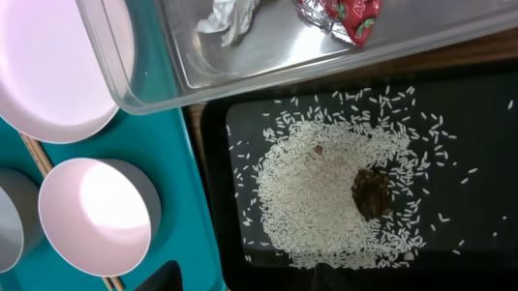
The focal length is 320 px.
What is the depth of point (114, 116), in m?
0.318
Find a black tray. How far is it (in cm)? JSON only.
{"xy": [515, 287], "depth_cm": 25.7}
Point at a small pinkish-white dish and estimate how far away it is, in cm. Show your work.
Pixel: (100, 208)
Edges: (41, 217), (160, 217)
Size in the image = 160 − 41 = 119 px
Physical size ≈ 12.0 cm
Depth = focal length × physical size ÷ size in the image = 320 × 12.0 ÷ 119 = 32.3 cm
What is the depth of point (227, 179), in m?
0.303
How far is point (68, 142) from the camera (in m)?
0.311
